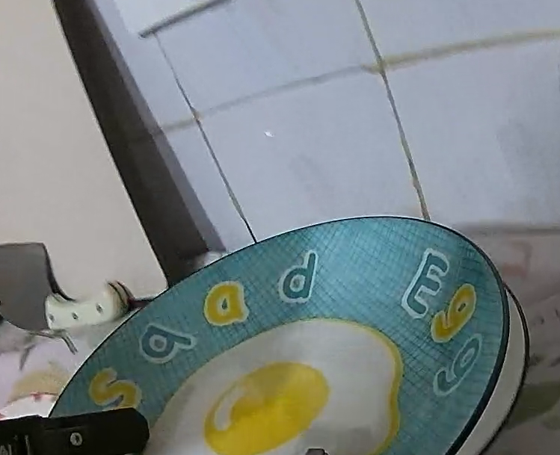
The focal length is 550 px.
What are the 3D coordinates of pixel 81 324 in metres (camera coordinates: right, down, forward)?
(-0.183, 0.081, 0.484)

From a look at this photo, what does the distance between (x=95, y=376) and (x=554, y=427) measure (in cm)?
20.5

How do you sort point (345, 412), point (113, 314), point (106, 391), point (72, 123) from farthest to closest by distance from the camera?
point (113, 314), point (72, 123), point (106, 391), point (345, 412)

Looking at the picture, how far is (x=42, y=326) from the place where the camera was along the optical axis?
1.763 ft

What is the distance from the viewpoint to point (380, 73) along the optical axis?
1.111 ft

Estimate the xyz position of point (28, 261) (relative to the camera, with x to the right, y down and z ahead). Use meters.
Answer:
(-0.255, 0.023, 0.523)

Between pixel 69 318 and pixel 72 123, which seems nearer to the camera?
pixel 72 123

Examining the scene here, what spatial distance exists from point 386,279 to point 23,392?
37.5 cm

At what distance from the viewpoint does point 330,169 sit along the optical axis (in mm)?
396

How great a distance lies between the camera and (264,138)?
404 millimetres

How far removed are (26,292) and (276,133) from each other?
0.322 metres

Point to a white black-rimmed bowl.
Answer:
(515, 347)

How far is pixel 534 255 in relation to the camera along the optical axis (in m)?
0.320

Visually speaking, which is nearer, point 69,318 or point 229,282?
point 229,282

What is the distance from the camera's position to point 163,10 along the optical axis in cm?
36.7

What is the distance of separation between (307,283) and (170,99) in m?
0.237

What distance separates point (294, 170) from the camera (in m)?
0.410

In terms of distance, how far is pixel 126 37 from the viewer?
0.400m
